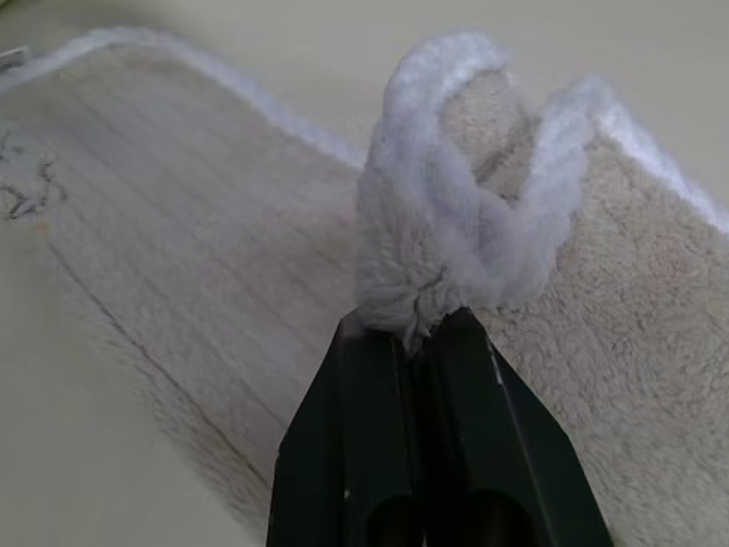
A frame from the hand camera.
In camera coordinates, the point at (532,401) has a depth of 6.9 cm.
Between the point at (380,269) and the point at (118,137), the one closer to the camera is the point at (380,269).
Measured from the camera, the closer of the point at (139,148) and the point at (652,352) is the point at (652,352).
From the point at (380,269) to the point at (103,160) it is 17.0 cm.
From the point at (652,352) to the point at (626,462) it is 1.9 cm.
